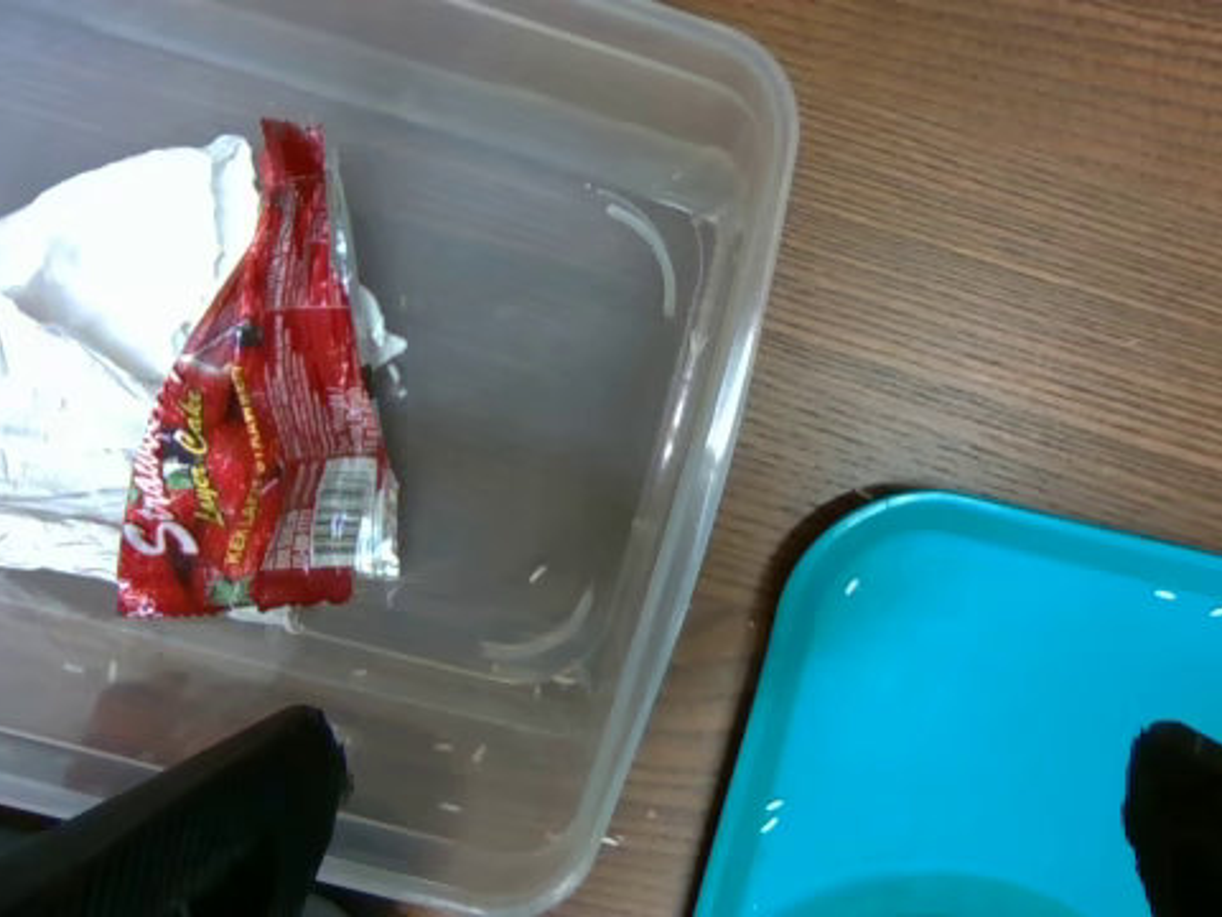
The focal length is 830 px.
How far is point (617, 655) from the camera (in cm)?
26.9
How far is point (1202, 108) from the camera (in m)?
0.270
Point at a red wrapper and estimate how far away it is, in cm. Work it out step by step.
Position in the image: (266, 492)
Edges: (248, 604), (308, 129)
Size in pixels = √((308 - 248)² + (604 - 129)²) = 479 px
Actual size ≈ 13.0 cm
Distance = focal length · actual size / size in pixels = 830 · 13.0 / 479 = 22.5 cm
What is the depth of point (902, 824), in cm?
27.4
